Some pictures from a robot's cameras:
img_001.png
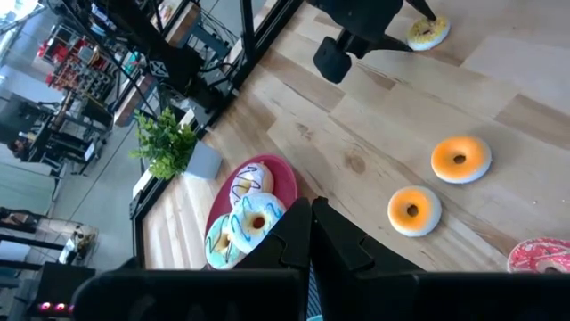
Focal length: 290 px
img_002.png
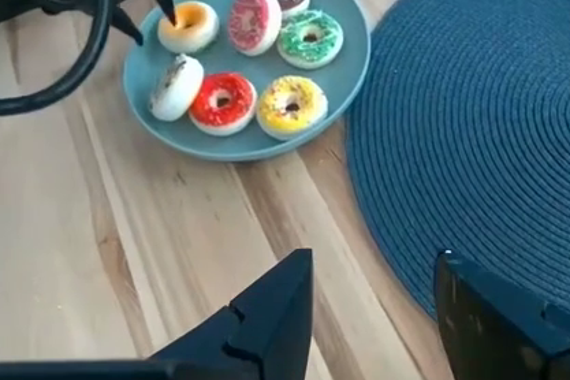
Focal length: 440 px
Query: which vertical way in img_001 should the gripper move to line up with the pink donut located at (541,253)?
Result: down
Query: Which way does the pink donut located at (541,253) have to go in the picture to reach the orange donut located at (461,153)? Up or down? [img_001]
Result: up
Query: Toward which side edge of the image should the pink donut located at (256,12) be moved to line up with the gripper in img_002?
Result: right
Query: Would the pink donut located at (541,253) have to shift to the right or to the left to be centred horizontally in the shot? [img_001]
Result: left
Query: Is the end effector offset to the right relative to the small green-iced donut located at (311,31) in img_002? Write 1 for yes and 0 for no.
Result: 1
